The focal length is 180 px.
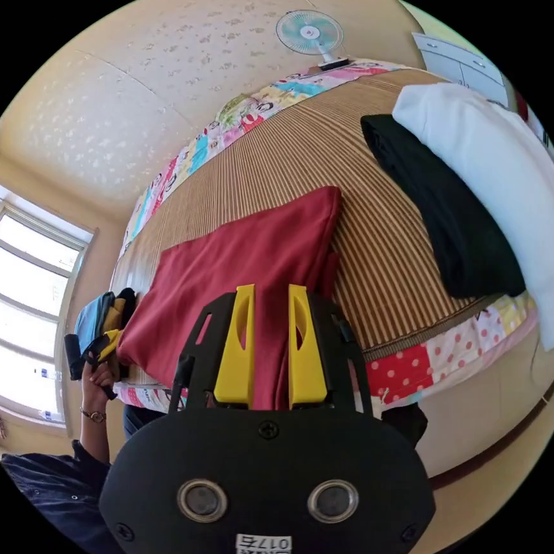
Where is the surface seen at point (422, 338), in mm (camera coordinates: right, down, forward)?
(220, 87, 207)

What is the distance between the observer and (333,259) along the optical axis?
0.317 m

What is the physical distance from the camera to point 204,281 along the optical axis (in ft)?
1.468

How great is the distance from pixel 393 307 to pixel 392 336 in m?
0.046

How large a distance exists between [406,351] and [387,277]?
12.2 cm

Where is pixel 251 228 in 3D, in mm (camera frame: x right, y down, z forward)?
(-63, -122, 436)

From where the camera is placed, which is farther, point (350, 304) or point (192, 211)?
point (192, 211)

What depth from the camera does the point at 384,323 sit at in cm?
24.4

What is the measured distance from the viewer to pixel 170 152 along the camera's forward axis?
5.251ft

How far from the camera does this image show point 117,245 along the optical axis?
6.379ft

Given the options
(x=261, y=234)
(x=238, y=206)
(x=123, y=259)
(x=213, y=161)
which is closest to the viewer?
(x=261, y=234)

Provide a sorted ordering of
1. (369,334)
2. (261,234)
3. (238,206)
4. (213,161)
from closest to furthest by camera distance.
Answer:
(369,334)
(261,234)
(238,206)
(213,161)

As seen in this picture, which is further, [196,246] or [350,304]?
[196,246]

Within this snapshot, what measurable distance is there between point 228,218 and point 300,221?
295 millimetres

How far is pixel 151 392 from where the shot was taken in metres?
0.433

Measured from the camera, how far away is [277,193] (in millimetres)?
488

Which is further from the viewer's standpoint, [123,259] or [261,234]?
[123,259]

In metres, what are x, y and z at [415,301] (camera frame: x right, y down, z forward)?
(0.218, 0.033, 0.232)

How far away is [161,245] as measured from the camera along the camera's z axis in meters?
0.794

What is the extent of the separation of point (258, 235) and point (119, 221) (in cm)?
298.8

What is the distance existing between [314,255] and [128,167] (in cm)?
263.1

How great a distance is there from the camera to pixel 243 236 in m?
0.437

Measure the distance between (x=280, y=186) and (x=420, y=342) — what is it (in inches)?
19.90
